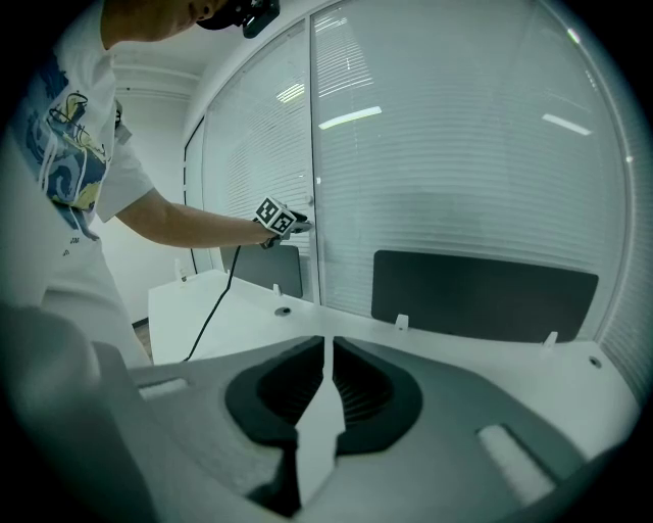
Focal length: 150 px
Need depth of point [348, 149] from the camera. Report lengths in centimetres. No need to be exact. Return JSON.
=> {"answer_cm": 45}
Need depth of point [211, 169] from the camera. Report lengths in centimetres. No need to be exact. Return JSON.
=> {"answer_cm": 95}
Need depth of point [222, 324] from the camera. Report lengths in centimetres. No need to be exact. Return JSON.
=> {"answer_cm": 50}
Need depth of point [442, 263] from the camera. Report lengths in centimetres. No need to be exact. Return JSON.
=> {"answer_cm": 36}
